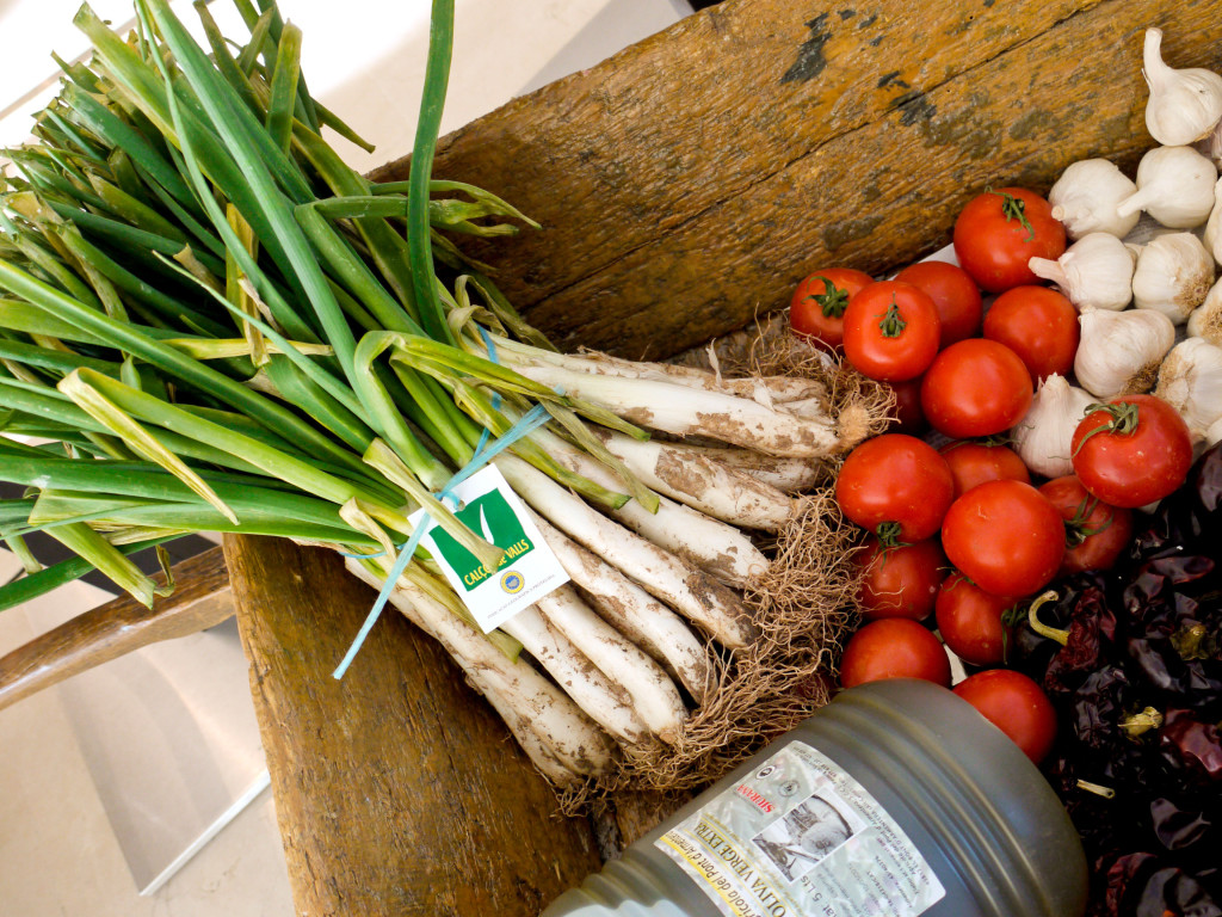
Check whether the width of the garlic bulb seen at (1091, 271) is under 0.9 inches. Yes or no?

no

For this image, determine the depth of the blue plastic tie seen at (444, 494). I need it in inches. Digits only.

22.1

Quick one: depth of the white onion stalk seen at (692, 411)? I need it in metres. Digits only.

0.593

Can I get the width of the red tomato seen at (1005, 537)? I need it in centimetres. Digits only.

6.3

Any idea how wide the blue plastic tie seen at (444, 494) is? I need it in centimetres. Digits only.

0.6

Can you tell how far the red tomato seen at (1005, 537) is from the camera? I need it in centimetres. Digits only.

56.0

